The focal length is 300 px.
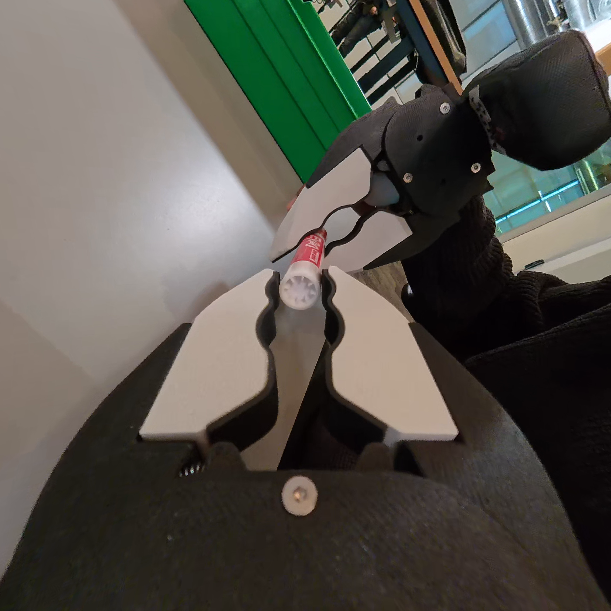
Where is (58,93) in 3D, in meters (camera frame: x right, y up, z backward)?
(-0.147, 0.126, -0.170)

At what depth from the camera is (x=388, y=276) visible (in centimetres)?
257.9

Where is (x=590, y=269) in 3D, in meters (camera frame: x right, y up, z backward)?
(2.389, 0.311, -2.486)

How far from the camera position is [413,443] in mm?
64

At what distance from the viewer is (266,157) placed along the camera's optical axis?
34.6 cm

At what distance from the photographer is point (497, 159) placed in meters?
4.524

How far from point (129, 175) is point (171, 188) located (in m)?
0.029

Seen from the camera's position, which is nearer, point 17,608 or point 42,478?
point 17,608

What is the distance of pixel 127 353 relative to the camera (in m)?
0.146

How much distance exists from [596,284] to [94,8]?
1.650 ft

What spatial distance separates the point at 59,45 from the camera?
0.184 metres

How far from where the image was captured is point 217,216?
0.238 metres

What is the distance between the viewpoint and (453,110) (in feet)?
0.564

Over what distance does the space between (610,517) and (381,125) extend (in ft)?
0.868

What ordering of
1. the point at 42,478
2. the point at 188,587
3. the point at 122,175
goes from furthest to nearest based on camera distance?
the point at 122,175
the point at 42,478
the point at 188,587

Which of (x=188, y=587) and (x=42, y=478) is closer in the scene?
(x=188, y=587)

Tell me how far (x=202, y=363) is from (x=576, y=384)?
28.2 cm

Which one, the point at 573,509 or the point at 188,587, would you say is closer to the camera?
the point at 188,587

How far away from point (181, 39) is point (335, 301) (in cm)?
37.4

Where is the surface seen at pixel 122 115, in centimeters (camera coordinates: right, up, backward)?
(-12.8, 13.4, -20.2)

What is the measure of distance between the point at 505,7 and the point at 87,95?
6228mm

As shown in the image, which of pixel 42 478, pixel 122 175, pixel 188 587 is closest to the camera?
pixel 188 587

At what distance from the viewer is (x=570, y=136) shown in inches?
4.12
